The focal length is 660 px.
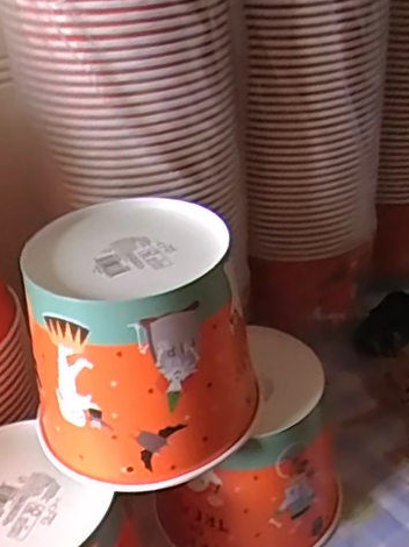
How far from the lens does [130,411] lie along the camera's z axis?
1.310 ft

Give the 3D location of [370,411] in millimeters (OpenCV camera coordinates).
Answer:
(166, 138, 654)

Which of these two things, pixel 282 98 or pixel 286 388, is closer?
pixel 286 388

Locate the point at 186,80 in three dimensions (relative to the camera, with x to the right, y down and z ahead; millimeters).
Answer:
(-13, -137, 474)

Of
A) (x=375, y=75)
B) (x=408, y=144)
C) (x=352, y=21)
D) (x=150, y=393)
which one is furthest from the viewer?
(x=408, y=144)

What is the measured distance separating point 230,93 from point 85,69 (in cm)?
11.6

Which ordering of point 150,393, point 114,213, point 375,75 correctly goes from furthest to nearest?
point 375,75 > point 114,213 > point 150,393

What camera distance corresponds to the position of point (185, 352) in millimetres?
392

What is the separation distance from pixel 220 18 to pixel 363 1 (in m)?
0.13

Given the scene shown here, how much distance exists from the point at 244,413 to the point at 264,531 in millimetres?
111

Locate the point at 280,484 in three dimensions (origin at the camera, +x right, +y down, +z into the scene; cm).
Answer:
(5.6, 15.5, 48.0)

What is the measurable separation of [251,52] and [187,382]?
0.29 m

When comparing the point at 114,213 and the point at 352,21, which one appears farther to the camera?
the point at 352,21

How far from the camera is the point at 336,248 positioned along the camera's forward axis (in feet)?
2.09

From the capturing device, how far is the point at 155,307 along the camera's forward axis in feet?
1.23

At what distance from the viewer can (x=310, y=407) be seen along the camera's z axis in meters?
0.48

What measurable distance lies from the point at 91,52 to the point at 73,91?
28mm

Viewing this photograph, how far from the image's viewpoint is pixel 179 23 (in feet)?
1.48

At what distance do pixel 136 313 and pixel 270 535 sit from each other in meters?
0.24

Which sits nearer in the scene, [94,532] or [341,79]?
[94,532]

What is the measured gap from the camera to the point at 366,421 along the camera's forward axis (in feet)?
2.12

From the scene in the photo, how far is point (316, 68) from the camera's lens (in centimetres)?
54.4

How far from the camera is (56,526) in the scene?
418mm
